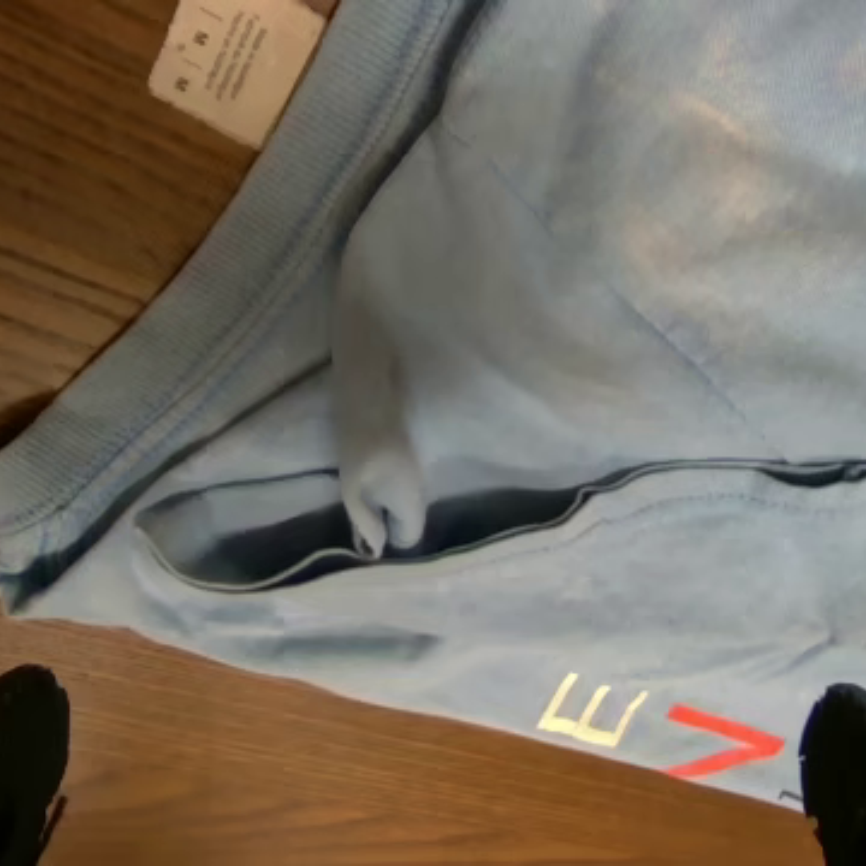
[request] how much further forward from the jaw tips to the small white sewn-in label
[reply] 8.5 cm
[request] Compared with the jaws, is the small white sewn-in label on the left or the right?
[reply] left
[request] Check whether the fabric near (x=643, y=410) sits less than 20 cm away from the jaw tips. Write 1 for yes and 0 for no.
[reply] 1
